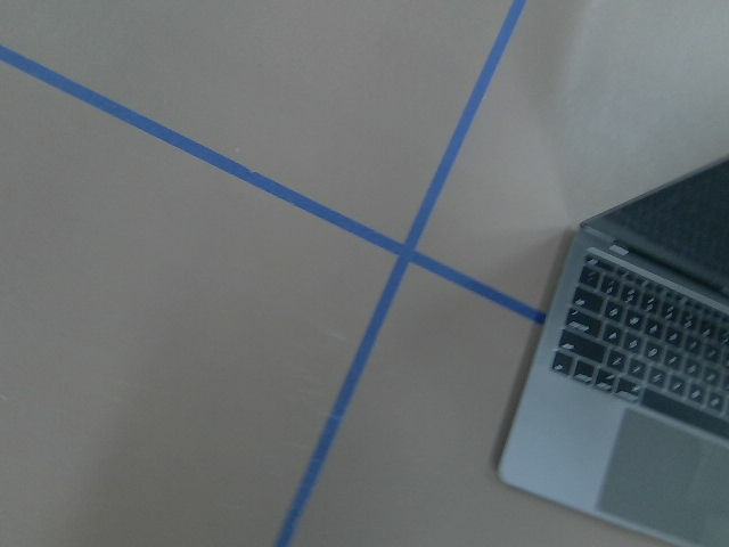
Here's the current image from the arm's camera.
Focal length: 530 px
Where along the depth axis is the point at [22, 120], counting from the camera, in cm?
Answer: Relative to the camera, the point at [22, 120] sits at a depth of 38.0 cm.
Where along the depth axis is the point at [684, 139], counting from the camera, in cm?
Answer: Relative to the camera, the point at [684, 139] sits at a depth of 46.3 cm.
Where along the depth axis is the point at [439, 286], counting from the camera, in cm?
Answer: Relative to the camera, the point at [439, 286] sits at a depth of 41.8 cm.
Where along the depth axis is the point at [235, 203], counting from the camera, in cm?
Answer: Relative to the camera, the point at [235, 203] sits at a depth of 39.9 cm.
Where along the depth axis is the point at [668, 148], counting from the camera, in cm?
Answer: Relative to the camera, the point at [668, 148] sits at a depth of 46.0 cm.
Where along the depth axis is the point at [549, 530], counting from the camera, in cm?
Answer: Relative to the camera, the point at [549, 530] sits at a depth of 41.4 cm.
